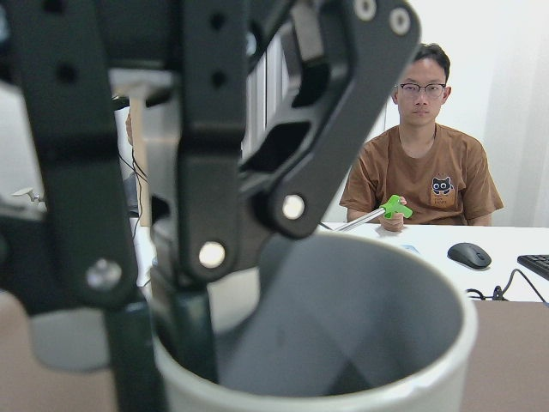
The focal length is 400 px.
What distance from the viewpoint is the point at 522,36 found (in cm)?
223.0

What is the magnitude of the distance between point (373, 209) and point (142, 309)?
1.48 m

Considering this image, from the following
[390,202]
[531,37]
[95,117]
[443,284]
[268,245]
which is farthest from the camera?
[531,37]

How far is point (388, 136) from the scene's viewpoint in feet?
4.85

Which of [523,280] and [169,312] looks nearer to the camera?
[169,312]

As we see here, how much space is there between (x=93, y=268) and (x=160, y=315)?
0.02 meters

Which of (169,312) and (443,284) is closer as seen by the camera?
(169,312)

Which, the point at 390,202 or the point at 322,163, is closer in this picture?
the point at 322,163

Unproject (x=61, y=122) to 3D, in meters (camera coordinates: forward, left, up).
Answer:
(0.067, 0.036, 0.014)

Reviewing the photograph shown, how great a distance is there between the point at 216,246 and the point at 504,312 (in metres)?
0.58

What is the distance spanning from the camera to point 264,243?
0.10 meters

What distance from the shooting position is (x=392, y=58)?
10.0 cm

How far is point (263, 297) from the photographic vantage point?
0.15 meters

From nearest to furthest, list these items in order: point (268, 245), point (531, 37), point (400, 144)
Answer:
point (268, 245), point (400, 144), point (531, 37)

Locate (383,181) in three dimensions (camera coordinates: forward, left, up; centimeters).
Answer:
(146.1, -39.9, 8.5)

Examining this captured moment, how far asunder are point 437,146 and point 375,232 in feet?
1.50

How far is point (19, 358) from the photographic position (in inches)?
17.26

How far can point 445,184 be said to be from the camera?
54.88 inches

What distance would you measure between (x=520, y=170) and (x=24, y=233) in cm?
279.5

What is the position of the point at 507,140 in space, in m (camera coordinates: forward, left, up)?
(2.366, -1.385, 0.385)

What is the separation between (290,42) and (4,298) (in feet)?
2.07

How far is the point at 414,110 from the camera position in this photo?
133.7cm

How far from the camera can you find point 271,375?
5.94 inches
